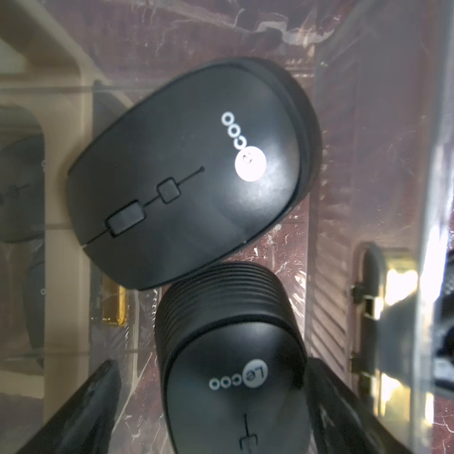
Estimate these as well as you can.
For a student exercise: find the displacement, in the gripper frame, from the fingertips to the dark grey oval computer mouse at (205,163). Report lengths in cm. No need to be exact. left 0 centimetres / up 7 centimetres / forward 2 centimetres
